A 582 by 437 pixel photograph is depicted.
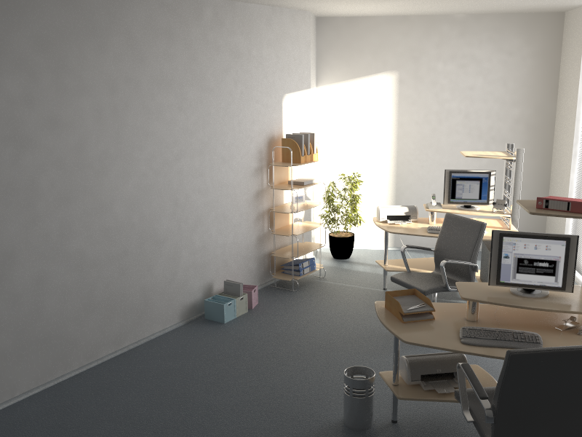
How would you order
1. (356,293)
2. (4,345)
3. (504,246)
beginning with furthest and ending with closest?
1. (356,293)
2. (4,345)
3. (504,246)

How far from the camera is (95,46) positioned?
498 centimetres

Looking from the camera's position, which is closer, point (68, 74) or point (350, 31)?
point (68, 74)

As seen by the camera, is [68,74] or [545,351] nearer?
[545,351]

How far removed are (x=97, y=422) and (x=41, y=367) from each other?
0.79 m

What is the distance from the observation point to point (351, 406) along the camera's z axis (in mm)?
4238

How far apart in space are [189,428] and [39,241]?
1.76 meters

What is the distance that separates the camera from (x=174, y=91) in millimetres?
5743

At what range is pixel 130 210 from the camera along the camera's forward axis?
5.45 metres

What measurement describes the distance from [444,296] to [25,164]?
14.3ft

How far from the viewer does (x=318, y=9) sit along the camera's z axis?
7.14 m

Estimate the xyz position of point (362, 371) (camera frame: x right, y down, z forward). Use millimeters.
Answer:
(490, 1042, 4378)

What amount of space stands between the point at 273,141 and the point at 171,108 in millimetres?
1622

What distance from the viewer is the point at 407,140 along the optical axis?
27.5 feet

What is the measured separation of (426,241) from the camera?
8634mm

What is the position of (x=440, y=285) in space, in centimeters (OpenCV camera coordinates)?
(128, 57, 550)

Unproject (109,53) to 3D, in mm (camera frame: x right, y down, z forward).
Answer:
(-1423, -1291, 5099)

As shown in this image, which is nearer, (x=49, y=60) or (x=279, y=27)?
(x=49, y=60)

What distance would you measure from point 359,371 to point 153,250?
2.29 meters

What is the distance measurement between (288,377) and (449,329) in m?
1.51

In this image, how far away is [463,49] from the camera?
8.07m

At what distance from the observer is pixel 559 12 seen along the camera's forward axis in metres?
7.83

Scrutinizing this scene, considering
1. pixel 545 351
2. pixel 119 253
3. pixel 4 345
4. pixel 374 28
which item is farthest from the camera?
pixel 374 28
